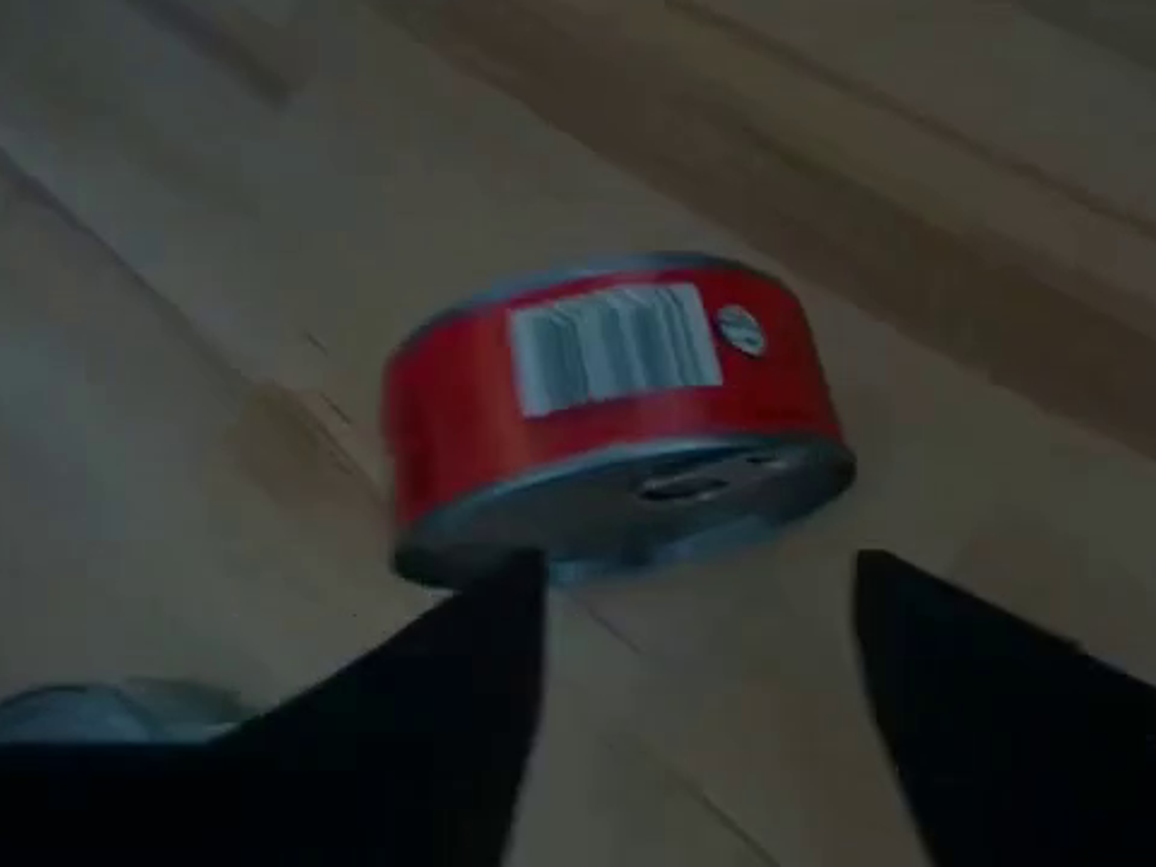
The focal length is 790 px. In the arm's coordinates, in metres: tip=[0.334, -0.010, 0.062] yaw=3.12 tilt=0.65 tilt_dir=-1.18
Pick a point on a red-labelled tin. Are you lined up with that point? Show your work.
Red-labelled tin: at (615, 415)
Where the gripper would land if it went straight down: (771, 591)
Error right in the picture ≈ -0.012 m
Error up in the picture ≈ 0.023 m
Picture right, in the arm's axes = (cos(yaw), sin(yaw)) = (cos(3.12), sin(3.12)) = (-1.000, 0.022)
Picture up, in the arm's axes = (-sin(yaw), cos(yaw)) = (-0.022, -1.000)
Move = error right × picture right + error up × picture up = -0.012 × (-1.000, 0.022) + 0.023 × (-0.022, -1.000) = (0.011, -0.023) m
Target = tip + move = (0.334, -0.010) + (0.011, -0.023) = (0.345, -0.033) m
Length of the move = √(0.011² + (-0.023)²) = 0.025 m
Lined up (within 0.02 m)? 0.025 ≥ 0.02, so no
